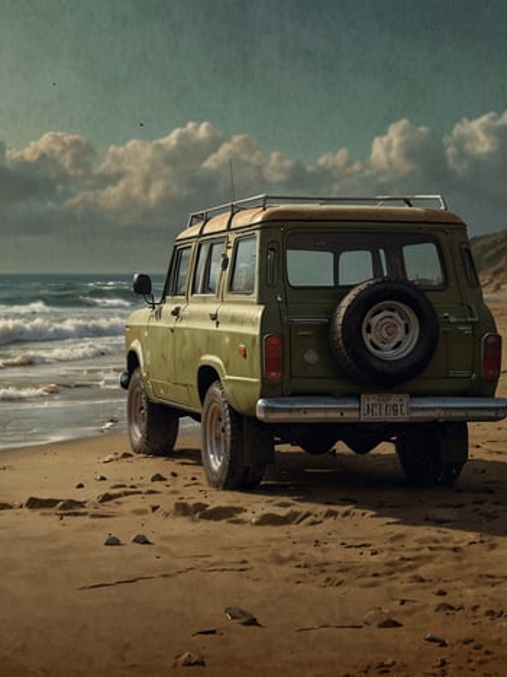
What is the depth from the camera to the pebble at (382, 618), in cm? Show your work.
Edge pixels: (364, 616), (401, 624)
Real size across the view: about 18.1 cm
Size in the image = sqrt((401 - 364)^2 + (624 - 616)^2) = 38 px
Focal length: about 1120 px
Depth = focal length * real size / size in the image = 1120 * 18.1 / 38 = 533.5 cm
